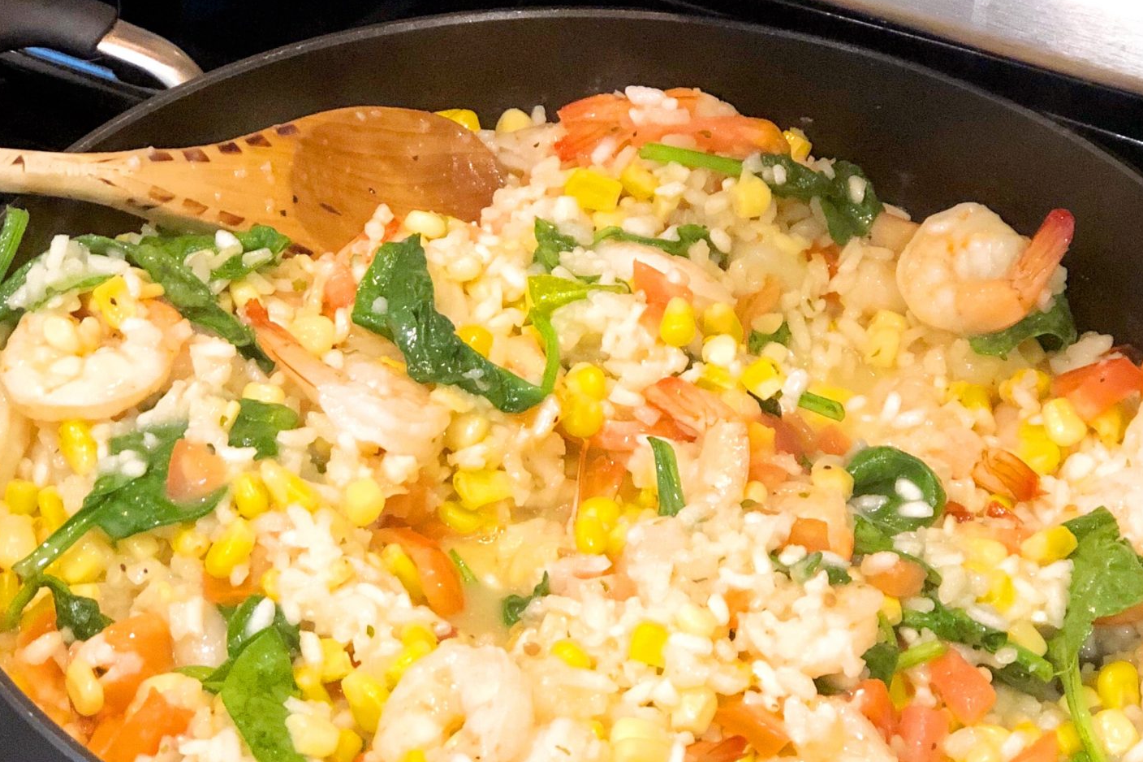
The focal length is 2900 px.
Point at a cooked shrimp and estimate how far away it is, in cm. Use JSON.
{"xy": [359, 394], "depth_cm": 59.6}
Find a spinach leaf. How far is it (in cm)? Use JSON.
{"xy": [1089, 606], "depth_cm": 58.1}
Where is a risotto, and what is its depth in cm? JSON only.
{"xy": [608, 535], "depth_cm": 59.1}
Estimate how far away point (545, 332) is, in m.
0.617
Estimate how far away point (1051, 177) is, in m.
0.618
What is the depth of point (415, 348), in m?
0.607
